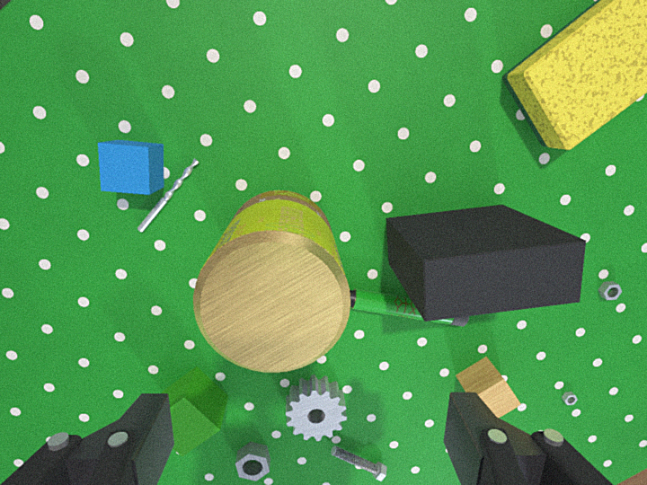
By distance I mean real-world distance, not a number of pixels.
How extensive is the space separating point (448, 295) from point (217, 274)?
119mm

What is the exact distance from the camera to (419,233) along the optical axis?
0.25m

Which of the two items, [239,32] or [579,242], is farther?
[239,32]

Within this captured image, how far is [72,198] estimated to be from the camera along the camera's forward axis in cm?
27.3

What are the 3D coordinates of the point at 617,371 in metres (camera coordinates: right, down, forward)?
(0.254, 0.111, 0.346)

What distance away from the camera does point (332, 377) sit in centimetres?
32.9

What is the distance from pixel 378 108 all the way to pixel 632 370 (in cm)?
31.5

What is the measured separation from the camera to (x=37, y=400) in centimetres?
31.8

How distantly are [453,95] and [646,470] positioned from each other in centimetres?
190.5

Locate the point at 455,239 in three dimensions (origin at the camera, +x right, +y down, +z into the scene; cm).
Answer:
(7.6, -0.2, 23.1)

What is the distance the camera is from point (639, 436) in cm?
37.0

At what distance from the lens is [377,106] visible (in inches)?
10.53

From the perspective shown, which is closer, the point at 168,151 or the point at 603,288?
the point at 168,151

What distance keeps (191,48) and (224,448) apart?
312 millimetres

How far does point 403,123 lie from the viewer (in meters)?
0.27

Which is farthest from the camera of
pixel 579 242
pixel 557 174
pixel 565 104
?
pixel 557 174

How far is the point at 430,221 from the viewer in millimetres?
270

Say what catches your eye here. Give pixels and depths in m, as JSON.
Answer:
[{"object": "block", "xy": [195, 410], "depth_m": 0.286}, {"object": "box", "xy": [483, 261], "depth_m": 0.207}, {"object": "can", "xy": [273, 286], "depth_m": 0.183}, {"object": "cube", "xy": [131, 166], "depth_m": 0.241}, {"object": "gear", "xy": [313, 399], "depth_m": 0.311}, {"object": "marker", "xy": [393, 305], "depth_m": 0.297}]
